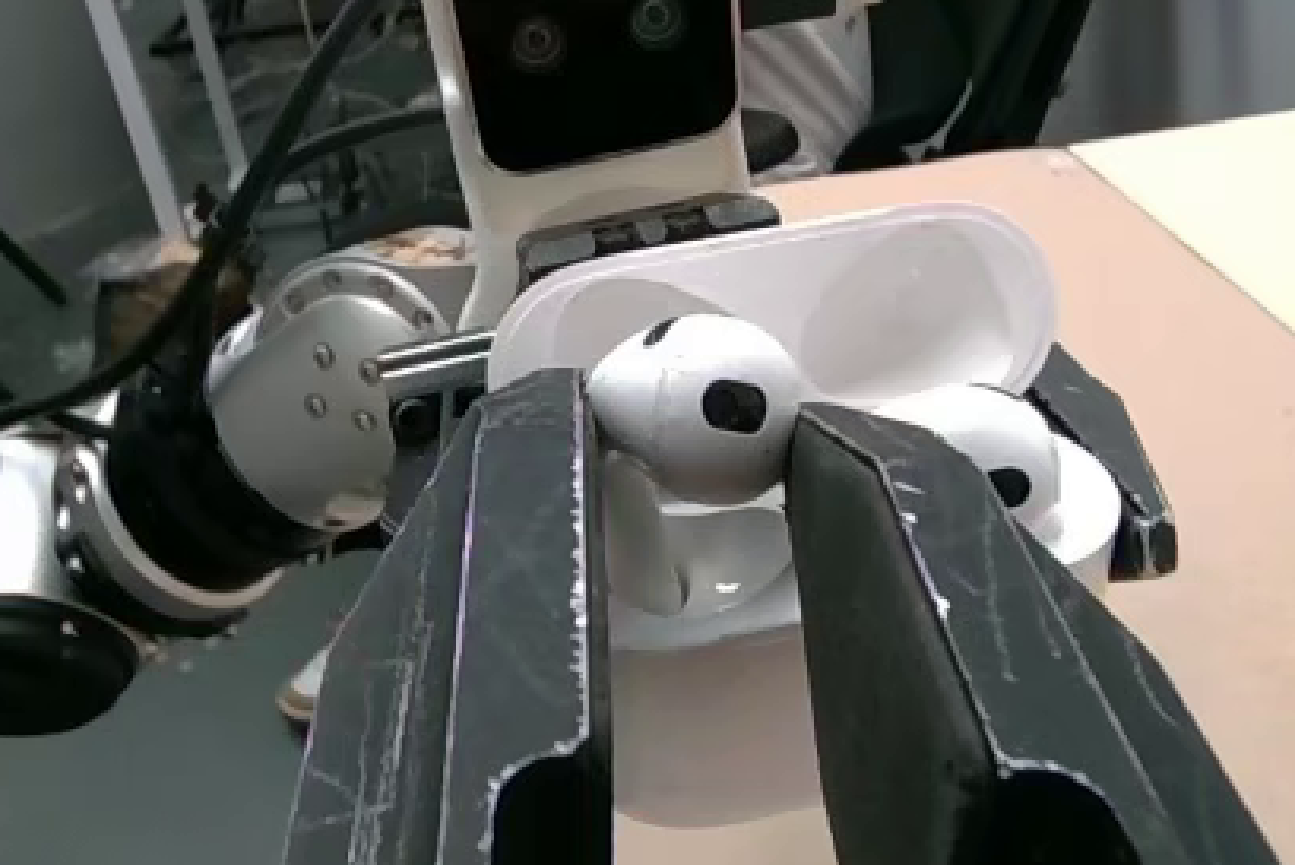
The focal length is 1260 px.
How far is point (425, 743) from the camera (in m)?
0.060
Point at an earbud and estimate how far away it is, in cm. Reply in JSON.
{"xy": [698, 394], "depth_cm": 9.8}
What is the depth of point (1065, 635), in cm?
6.7
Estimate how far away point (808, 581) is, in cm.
9.2
